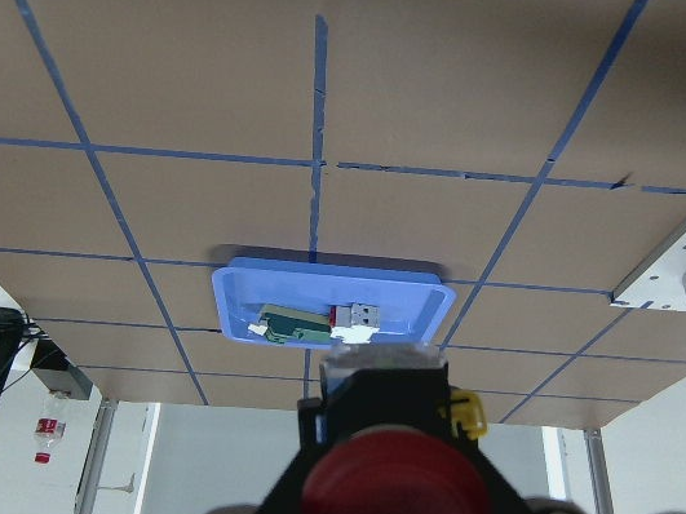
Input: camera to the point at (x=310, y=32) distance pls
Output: about 48 cm
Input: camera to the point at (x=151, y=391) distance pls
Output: about 137 cm
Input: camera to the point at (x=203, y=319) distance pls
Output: about 100 cm
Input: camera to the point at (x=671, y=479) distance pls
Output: about 157 cm
